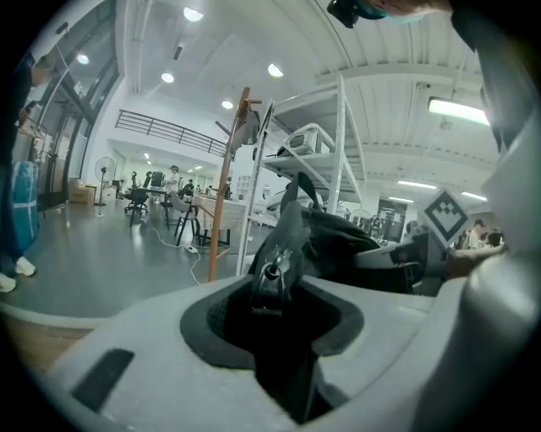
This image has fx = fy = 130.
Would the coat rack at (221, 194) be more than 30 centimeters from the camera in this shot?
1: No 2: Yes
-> 2
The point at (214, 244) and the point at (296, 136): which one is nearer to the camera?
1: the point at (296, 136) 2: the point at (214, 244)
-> 2
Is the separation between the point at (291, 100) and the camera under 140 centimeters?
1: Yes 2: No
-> 1
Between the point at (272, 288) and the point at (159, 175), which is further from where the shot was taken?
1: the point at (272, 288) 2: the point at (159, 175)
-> 2
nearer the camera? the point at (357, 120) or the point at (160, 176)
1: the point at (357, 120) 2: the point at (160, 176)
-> 1
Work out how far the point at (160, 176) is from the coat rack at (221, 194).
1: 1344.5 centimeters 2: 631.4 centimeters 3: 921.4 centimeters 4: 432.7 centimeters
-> 4
